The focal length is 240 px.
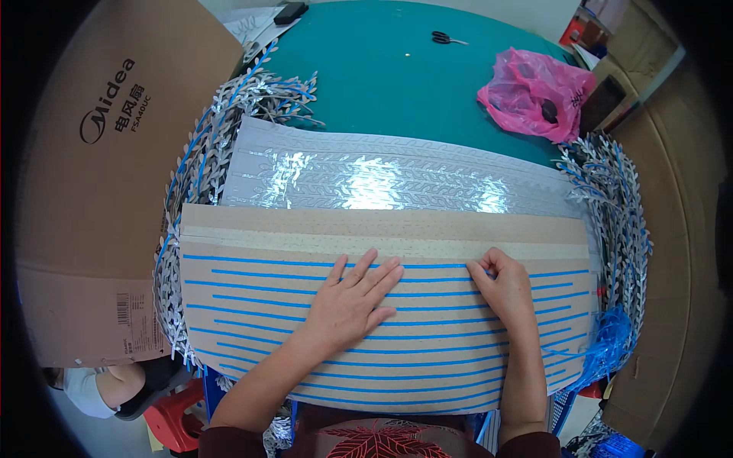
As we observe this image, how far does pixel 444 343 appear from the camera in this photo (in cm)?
32.9

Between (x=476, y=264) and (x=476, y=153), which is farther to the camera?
(x=476, y=153)

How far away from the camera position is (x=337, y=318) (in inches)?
12.23

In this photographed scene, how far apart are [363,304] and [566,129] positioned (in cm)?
55.2

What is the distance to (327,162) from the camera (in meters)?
0.410

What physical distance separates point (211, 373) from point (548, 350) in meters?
1.034

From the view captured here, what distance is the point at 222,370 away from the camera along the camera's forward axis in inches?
12.87

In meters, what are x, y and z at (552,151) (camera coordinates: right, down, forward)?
(0.426, -0.193, 0.408)

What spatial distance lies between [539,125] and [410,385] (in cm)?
58.2

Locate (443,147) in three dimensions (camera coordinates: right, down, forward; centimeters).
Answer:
(13.5, -16.3, 40.9)

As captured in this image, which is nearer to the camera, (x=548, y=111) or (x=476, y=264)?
(x=476, y=264)

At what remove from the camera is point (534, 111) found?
15.93 inches

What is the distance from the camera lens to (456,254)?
36.8 centimetres

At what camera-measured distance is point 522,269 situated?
0.300 meters

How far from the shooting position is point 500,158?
0.403 meters

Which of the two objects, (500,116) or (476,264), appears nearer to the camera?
(476,264)

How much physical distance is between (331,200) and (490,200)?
0.926 feet

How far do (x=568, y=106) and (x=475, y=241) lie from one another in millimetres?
390

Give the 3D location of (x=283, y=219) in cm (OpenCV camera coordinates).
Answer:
(-15.5, -2.5, 38.9)

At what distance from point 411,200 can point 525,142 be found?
309mm

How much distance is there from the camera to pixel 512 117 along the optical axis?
0.394 m
